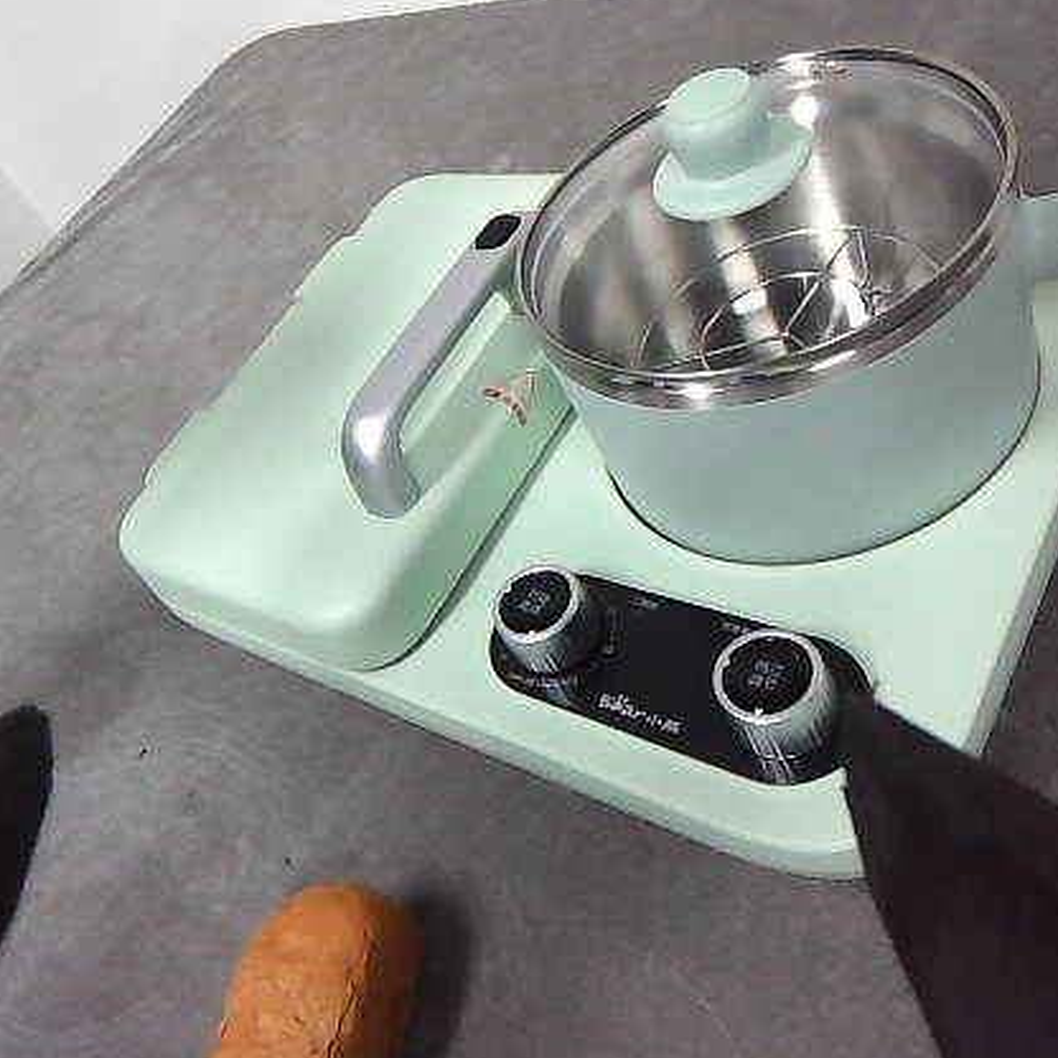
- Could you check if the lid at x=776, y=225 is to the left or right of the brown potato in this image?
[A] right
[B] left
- A
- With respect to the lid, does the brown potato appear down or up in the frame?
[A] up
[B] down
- B
